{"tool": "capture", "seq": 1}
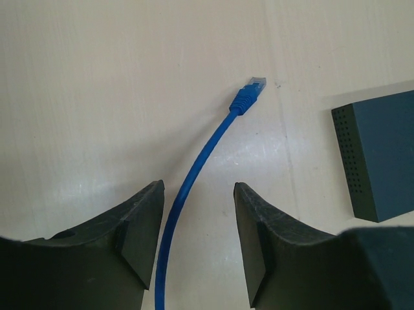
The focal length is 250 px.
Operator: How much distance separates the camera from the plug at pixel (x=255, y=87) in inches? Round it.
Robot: Around 8 inches.
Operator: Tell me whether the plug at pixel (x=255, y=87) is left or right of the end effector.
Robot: Right.
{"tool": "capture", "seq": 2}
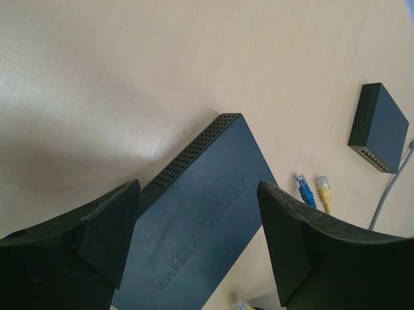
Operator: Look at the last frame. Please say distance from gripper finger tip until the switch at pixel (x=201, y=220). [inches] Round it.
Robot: Around 2 inches.
